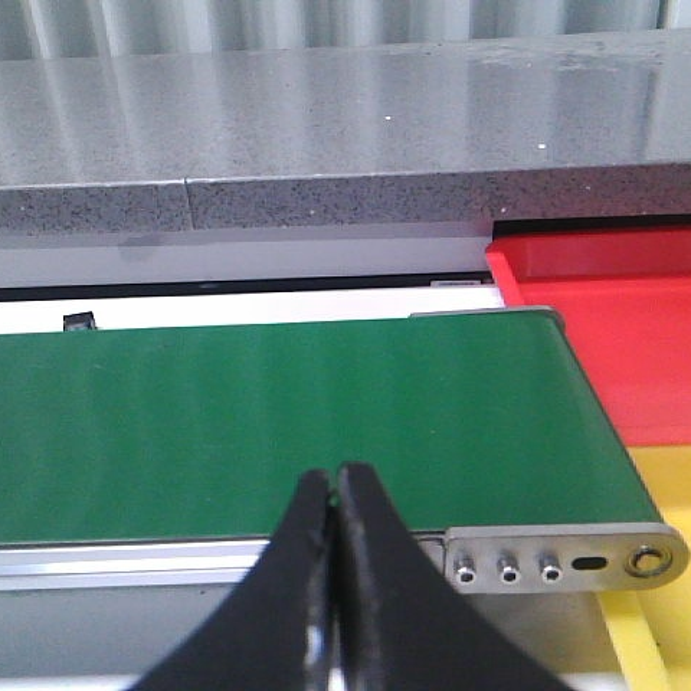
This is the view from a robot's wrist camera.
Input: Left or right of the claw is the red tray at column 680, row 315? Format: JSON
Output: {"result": "right"}
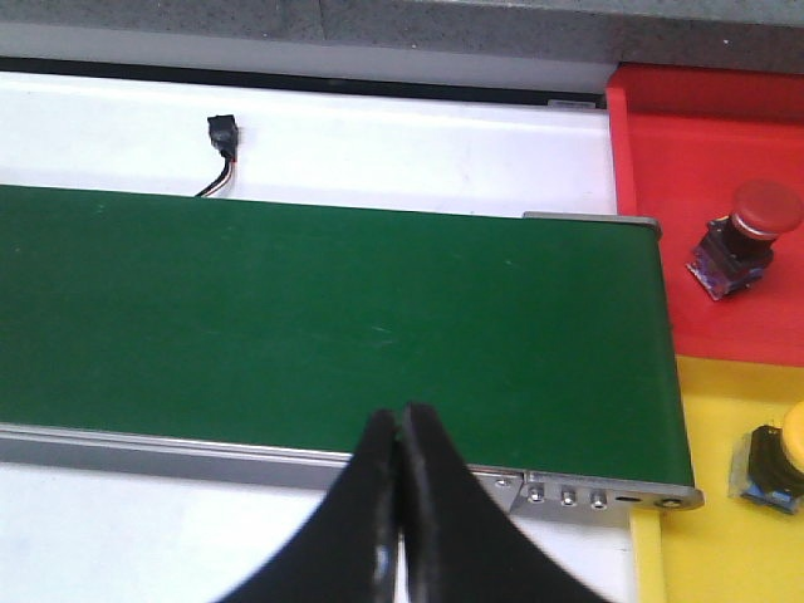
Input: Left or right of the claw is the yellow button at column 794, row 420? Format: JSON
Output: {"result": "right"}
